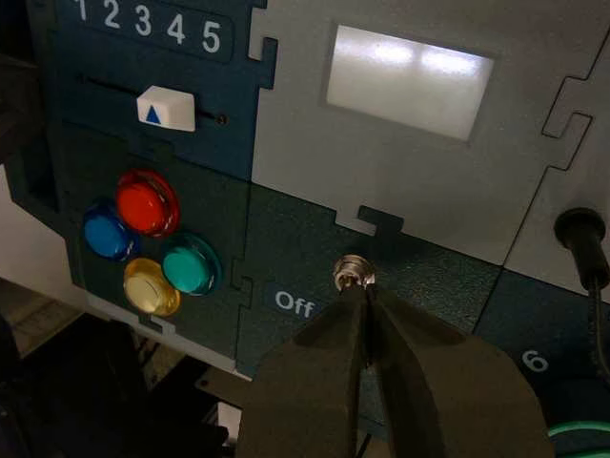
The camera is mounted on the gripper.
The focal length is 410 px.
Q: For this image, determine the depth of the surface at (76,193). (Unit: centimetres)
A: 21.7 centimetres
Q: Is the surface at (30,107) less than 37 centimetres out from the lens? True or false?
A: True
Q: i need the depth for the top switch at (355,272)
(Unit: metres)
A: 0.158 metres
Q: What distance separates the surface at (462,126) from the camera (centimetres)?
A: 12.4 centimetres
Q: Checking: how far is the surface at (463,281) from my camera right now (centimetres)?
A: 14.4 centimetres
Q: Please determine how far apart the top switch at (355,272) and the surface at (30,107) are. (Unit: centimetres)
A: 16.8 centimetres
